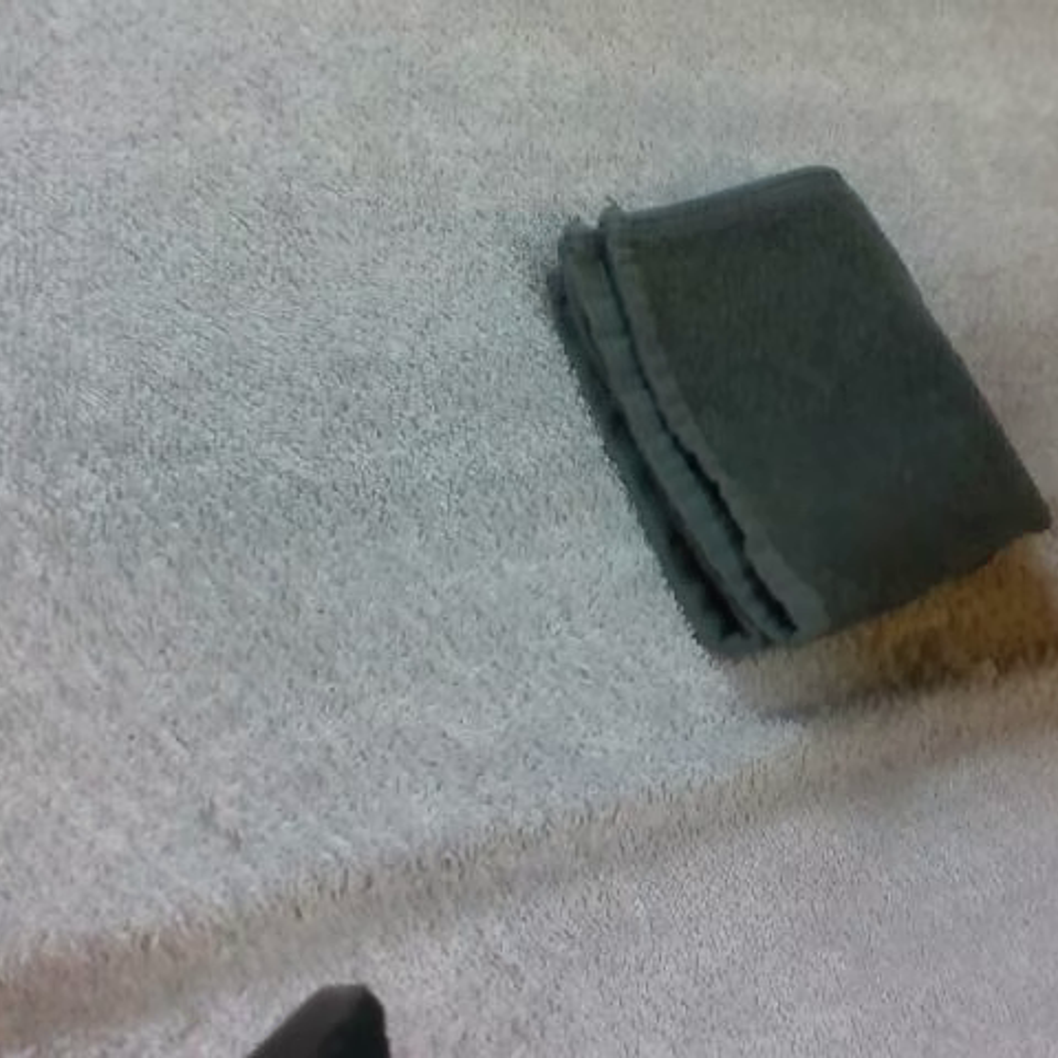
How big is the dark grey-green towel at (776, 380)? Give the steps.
True size: about 14.0 cm
Endpoints: (688, 204), (889, 606)
Size in pixels = sqrt((889 - 688)^2 + (606 - 204)^2) = 449 px
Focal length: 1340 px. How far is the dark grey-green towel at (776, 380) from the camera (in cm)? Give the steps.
Distance from the camera = focal length * true size / size in pixels = 1340 * 14.0 / 449 = 41.8 cm
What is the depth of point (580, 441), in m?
0.385
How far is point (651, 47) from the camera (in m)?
0.443
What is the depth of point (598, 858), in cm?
35.0
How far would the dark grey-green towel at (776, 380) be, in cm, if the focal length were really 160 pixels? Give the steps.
Distance from the camera = focal length * true size / size in pixels = 160 * 14.0 / 449 = 5.0 cm
